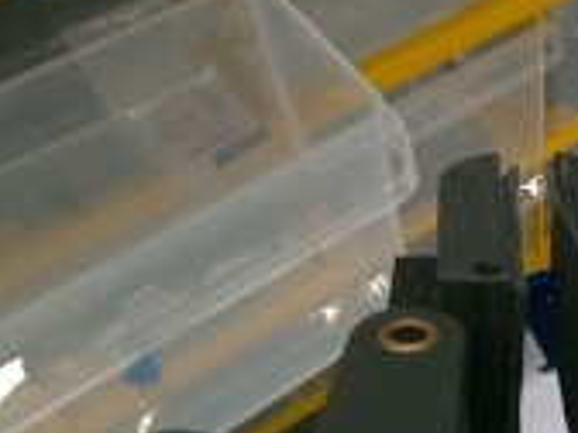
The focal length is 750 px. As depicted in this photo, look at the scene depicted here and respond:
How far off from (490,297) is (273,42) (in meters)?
0.141

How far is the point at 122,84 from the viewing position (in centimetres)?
20.1

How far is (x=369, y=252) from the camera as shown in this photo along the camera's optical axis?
19.3 centimetres

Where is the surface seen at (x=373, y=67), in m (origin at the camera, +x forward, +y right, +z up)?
(0.277, 0.032, 0.056)

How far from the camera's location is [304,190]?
0.148 metres

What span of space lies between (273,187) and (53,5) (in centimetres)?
10.9

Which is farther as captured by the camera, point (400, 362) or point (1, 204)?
point (1, 204)

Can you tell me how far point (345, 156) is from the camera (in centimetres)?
14.5

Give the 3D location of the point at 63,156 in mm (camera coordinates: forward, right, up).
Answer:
(208, -56, 16)

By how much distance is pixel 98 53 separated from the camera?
19.2 cm

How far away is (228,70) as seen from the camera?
21.4 cm

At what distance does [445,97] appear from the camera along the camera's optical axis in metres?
0.285

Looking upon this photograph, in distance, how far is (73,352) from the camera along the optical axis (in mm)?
160

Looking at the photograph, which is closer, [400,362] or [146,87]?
[400,362]

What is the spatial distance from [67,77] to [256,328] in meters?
0.077

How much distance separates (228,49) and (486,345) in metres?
0.146

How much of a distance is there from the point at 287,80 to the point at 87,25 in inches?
2.34

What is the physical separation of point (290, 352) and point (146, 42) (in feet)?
0.290

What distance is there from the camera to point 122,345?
0.528 ft

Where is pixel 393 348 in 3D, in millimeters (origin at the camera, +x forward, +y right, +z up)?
(72, 10, -13)
